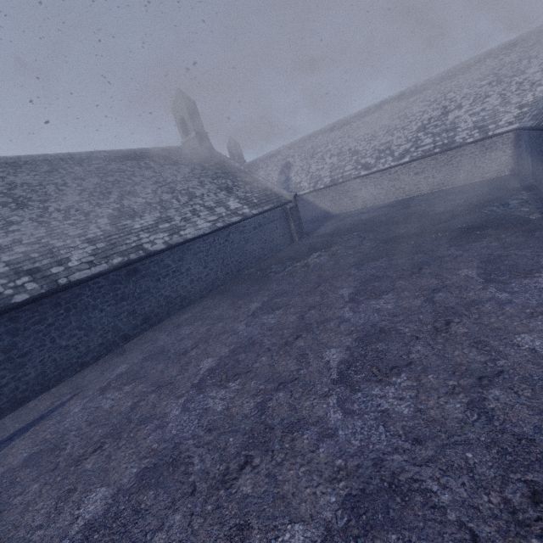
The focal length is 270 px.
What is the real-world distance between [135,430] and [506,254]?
1033 centimetres

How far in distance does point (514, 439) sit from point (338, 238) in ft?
44.9

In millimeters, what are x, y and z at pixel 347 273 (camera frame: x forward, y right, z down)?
(10219, 2858, 80)

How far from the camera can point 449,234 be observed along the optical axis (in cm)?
1083

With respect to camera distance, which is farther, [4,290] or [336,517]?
[4,290]

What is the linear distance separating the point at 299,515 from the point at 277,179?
106 feet

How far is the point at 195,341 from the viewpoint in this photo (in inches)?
341

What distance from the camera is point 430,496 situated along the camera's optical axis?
9.64 ft

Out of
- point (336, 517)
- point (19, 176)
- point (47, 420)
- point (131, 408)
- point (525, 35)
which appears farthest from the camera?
point (525, 35)

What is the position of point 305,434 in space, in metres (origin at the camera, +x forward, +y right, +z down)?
(4.15, 0.53, 2.50)

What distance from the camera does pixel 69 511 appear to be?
4164 mm

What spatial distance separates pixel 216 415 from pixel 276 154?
34.8 metres

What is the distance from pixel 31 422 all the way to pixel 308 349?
7.43m

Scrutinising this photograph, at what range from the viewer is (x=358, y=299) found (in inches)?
310

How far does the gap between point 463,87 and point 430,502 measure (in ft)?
95.1

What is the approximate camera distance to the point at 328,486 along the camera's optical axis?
3.35 m

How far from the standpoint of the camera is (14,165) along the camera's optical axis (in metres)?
13.0

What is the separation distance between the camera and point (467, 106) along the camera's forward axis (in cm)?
2075

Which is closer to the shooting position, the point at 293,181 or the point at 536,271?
the point at 536,271

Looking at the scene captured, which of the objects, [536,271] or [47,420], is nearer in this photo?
[536,271]

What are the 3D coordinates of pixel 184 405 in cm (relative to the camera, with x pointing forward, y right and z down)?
(576, -184, 283)

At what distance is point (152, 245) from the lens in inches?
458

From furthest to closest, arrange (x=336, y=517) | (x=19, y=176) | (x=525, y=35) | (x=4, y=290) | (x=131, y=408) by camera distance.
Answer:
(x=525, y=35)
(x=19, y=176)
(x=4, y=290)
(x=131, y=408)
(x=336, y=517)
